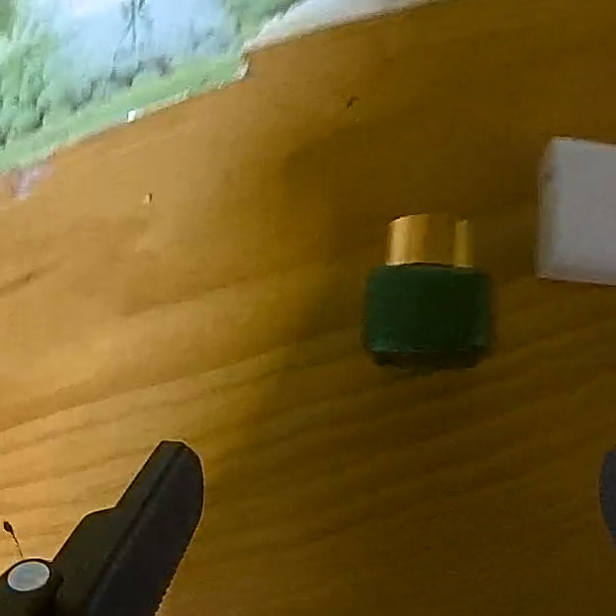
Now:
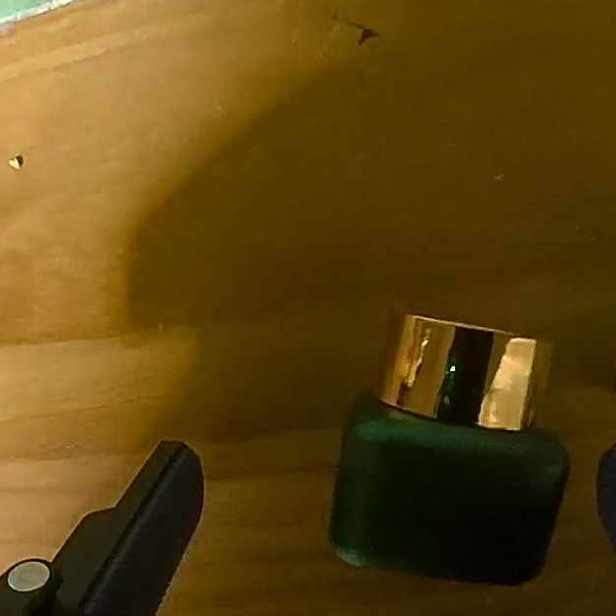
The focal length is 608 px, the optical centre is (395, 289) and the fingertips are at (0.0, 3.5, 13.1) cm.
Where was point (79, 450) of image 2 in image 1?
[202, 367]
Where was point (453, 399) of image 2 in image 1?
[423, 252]
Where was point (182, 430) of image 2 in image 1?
[269, 341]
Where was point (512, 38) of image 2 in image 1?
[436, 86]
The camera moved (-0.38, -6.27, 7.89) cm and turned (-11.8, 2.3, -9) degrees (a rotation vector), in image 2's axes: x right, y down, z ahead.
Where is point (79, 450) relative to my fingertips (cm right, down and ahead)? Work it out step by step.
In image 1: (202, 367)
Lens distortion: significant, but it mostly cancels in the depth
Corrected for the turn = (202, 367) rotated by (11.8, -2.3, 9) degrees = (175, 208)
Parallax in y = 208 - 450 = -242 px
Pixels from centre = 208 - 289 = -81 px
Depth = (focal length × move down - pixels from centre × move ahead) / parallax = (608 × (-6.27) - (-81) × 7.89) / (-242) = (-3812.16 - (-639.09)) / (-242) = -3173.07 / (-242) = 13.1 cm
Right of the camera ≈ -7.8 cm
Down from the camera ≈ 4.0 cm
Offset = (right, down, depth) - fingertips = (-7.8, 4.0, 13.1) - (0.0, 3.5, 13.1) = (-7.8, 0.5, 0.0) cm
Would the fingertips close on that exact spot? no
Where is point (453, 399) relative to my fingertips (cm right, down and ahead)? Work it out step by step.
In image 1: (423, 252)
Lens distortion: small
Corrected for the turn = (423, 252) rotated by (11.8, -2.3, 9) degrees = (415, 127)
Parallax in y = 127 - 399 = -272 px
Pixels from centre = 127 - 289 = -162 px
Depth = (focal length × move down - pixels from centre × move ahead) / parallax = (608 × (-6.27) - (-162) × 7.89) / (-272) = (-3812.16 - (-1278.18)) / (-272) = -2533.98 / (-272) = 9.3 cm
Right of the camera = (x - centre x) × depth / focal length = (453 - 395) × 9.3 / 608 = 0.9 cm
Down from the camera = (y - centre y) × depth / focal length = (399 - 289) × 9.3 / 608 = 1.7 cm
Offset = (right, down, depth) - fingertips = (0.9, 1.7, 9.3) - (0.0, 3.5, 13.1) = (0.9, -1.8, -3.8) cm
Would the fingertips close on that exact spot? no
